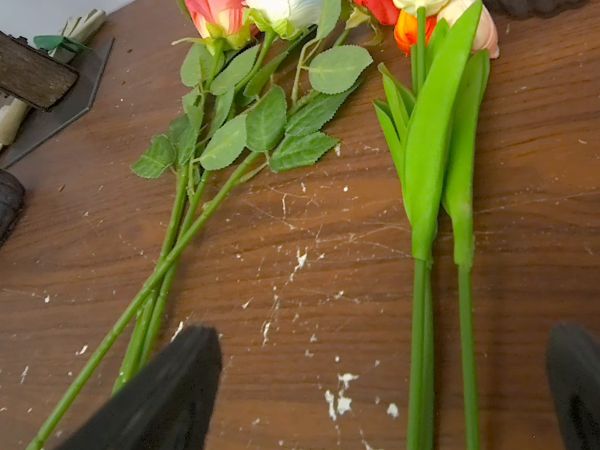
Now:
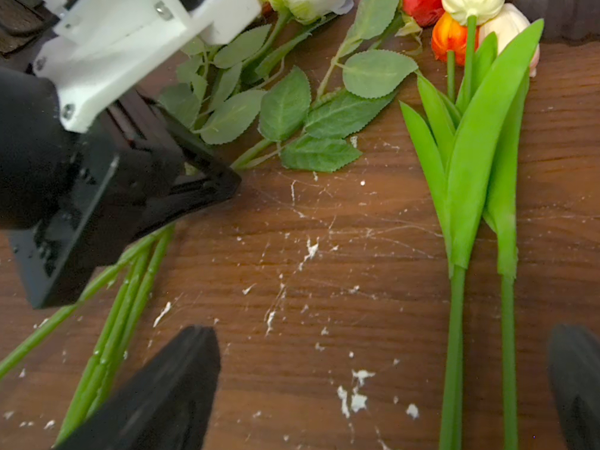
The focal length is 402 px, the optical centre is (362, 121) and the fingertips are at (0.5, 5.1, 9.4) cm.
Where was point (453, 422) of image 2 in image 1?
[424, 420]
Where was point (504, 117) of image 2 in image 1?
[453, 104]
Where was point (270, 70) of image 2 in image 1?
[260, 90]
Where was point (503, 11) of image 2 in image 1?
out of view
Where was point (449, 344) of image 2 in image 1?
[414, 338]
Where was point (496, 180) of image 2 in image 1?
[452, 169]
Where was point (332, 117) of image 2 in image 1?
[308, 115]
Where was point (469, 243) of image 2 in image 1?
[429, 235]
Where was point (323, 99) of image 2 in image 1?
[298, 104]
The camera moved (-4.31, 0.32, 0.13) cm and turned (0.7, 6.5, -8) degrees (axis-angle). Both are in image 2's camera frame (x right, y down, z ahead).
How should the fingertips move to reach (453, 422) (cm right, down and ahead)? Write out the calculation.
In image 1: (424, 420)
Lens distortion: small
With the camera's turn undone = (424, 420) rotated by (-0.7, -6.5, 8) degrees = (336, 429)
Parallax in x = 336 - 453 = -117 px
Pixels from centre = 336 - 362 = -26 px
Depth = (focal length · move right - pixels from centre · move ahead) / parallax = (402 · (-4.31) - (-26) · 0.13) / (-117) = (-1732.62 - (-3.38)) / (-117) = -1729.24 / (-117) = 14.8 cm
Right of the camera ≈ 3.3 cm
Down from the camera ≈ 10.4 cm
From the fingertips = (right, down, depth) - fingertips = (3.3, 10.4, 14.8) - (0.5, 5.1, 9.4) = (2.8, 5.3, 5.4) cm
Between the fingers? no
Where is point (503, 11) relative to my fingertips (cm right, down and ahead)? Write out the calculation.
In image 1: out of view, so can't triangulate
Depth ≈ 23.8 cm
Right of the camera ≈ 8.3 cm
Down from the camera ≈ -6.1 cm
From the fingertips = (right, down, depth) - fingertips = (8.3, -6.1, 23.8) - (0.5, 5.1, 9.4) = (7.8, -11.2, 14.4) cm
Between the fingers? no
